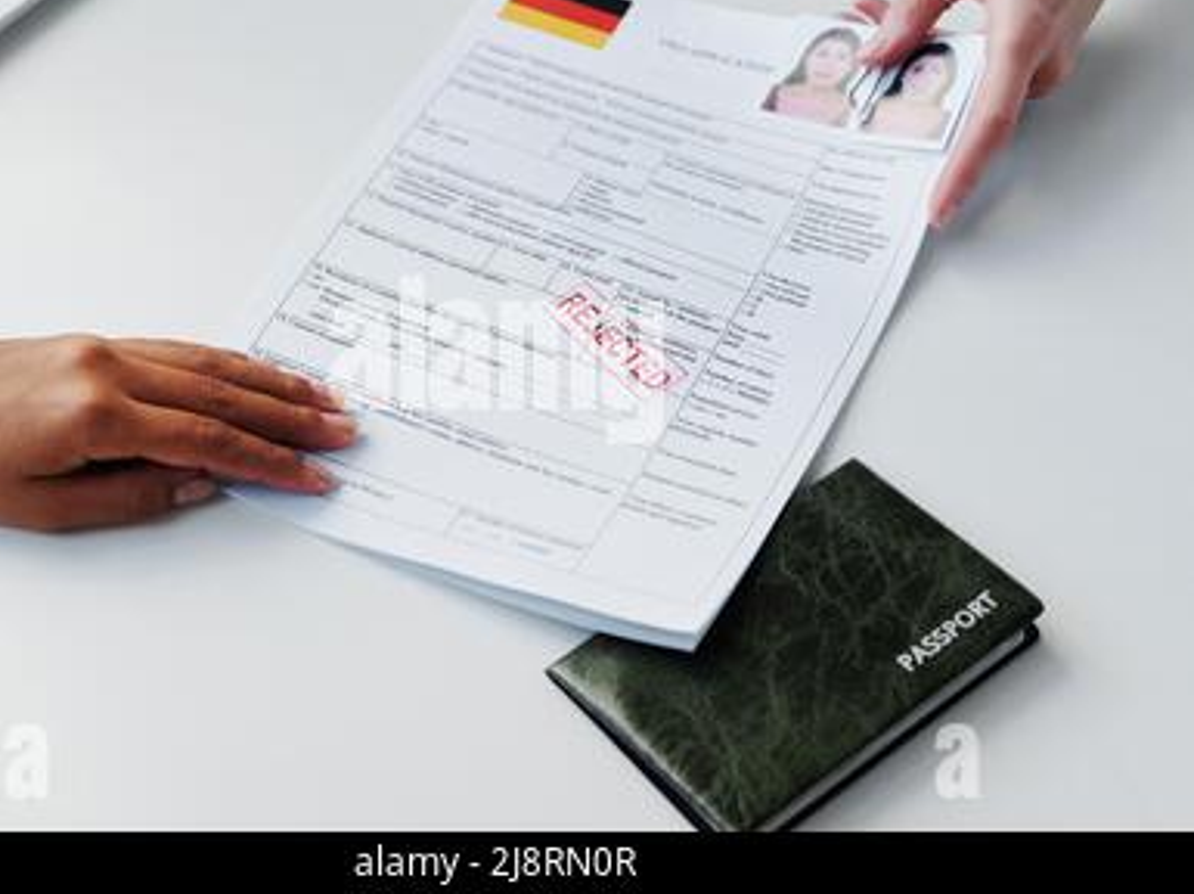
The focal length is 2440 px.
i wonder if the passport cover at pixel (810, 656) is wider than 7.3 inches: no
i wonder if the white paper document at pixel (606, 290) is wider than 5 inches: yes
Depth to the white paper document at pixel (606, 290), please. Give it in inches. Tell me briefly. 37.7 inches, roughly.
